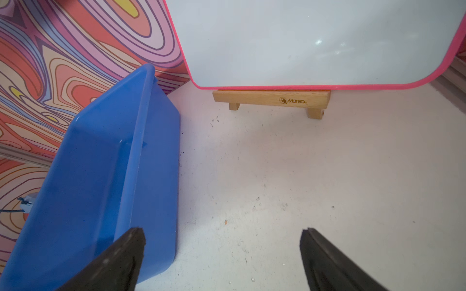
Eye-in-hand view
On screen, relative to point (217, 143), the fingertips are lower.
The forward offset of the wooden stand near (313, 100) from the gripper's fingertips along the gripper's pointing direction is 16.0 cm.
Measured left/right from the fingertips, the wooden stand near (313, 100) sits 11.7 cm to the right.
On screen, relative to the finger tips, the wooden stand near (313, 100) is higher.
